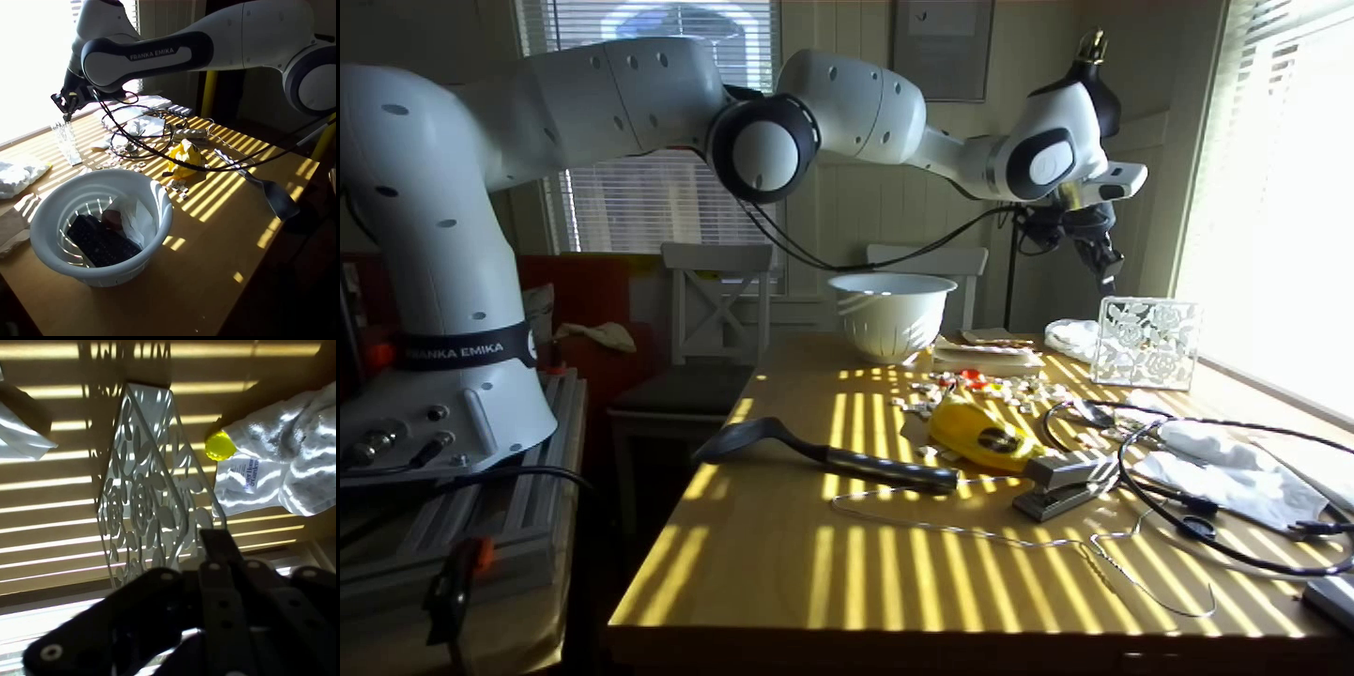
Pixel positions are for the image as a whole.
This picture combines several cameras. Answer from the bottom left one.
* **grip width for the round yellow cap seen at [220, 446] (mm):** 28
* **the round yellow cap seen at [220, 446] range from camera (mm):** 341
